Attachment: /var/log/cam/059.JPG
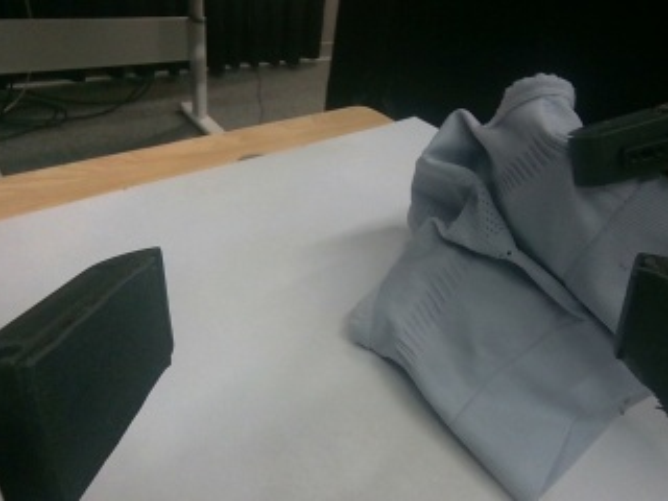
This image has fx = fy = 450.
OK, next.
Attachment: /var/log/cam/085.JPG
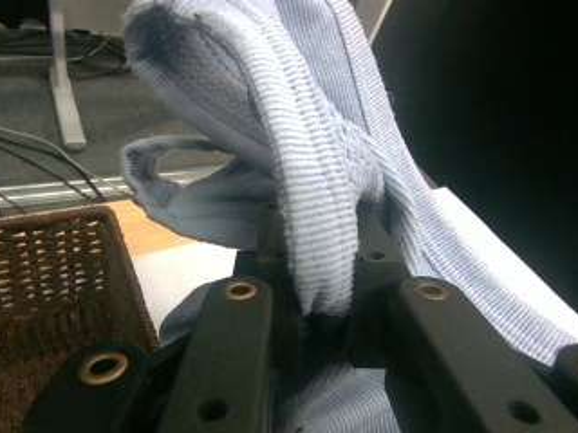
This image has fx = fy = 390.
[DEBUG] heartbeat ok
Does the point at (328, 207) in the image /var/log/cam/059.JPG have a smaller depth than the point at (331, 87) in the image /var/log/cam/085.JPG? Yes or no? No
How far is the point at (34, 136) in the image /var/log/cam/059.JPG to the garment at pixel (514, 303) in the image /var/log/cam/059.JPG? 1824 mm
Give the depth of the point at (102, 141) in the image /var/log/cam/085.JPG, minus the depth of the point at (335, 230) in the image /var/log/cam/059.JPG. 1002 mm
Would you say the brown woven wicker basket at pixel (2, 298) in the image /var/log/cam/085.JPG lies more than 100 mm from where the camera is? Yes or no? Yes
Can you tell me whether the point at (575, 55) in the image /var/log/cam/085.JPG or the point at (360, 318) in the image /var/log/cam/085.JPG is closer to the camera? The point at (360, 318) in the image /var/log/cam/085.JPG
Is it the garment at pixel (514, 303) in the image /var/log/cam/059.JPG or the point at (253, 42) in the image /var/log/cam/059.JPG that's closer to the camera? The garment at pixel (514, 303) in the image /var/log/cam/059.JPG
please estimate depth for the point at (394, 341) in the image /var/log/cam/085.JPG 74 mm
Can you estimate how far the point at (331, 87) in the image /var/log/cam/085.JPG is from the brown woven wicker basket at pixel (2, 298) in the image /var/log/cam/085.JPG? 301 mm
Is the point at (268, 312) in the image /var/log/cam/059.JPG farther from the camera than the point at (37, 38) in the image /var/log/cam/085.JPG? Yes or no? No
